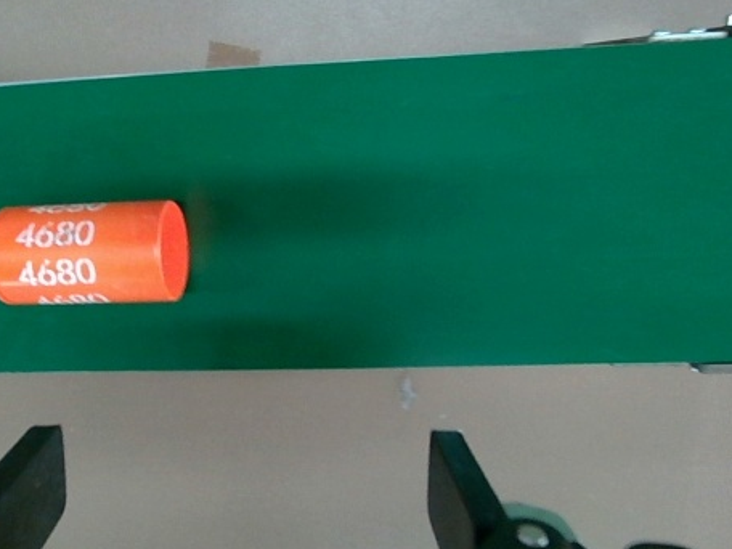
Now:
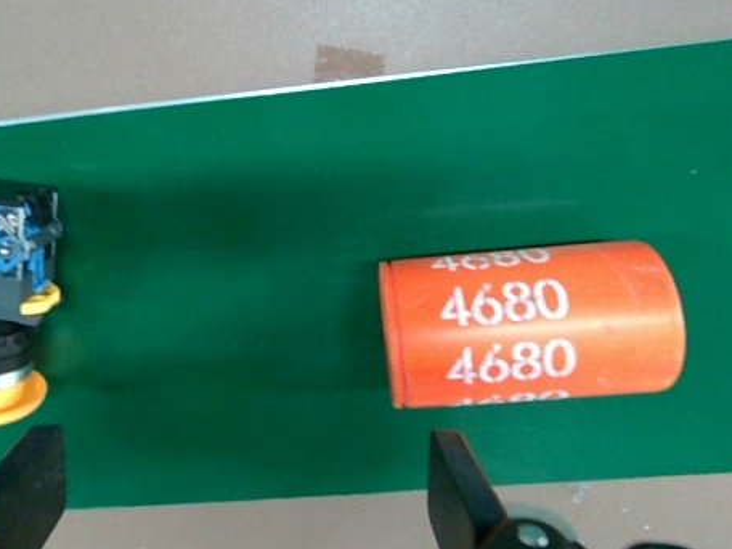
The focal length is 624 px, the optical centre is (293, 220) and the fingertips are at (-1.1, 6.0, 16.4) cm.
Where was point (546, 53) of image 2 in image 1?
[379, 54]
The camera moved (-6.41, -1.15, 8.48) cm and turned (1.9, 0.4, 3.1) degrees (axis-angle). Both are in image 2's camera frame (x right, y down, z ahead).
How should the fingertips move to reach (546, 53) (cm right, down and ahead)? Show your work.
In image 1: (379, 54)
Lens distortion: small
Without the rotation = (379, 54) rotated by (-1.9, -0.4, -3.1) degrees = (365, 72)
Parallax in x = 365 − 546 = -181 px
Pixels from centre = 365 − 293 = 72 px
Depth = (focal length × move right − pixels from centre × move ahead) ÷ parallax = (624 × (-6.41) − 72 × 8.48) ÷ (-181) = (-3999.84 − 610.56) ÷ (-181) = -4610.4 ÷ (-181) = 25.5 cm
Right of the camera ≈ 10.5 cm
Down from the camera ≈ -6.9 cm
Offset = (right, down, depth) − fingertips = (10.5, -6.9, 25.5) − (-1.1, 6.0, 16.4) = (11.6, -12.9, 9.1) cm
Between the fingers? no
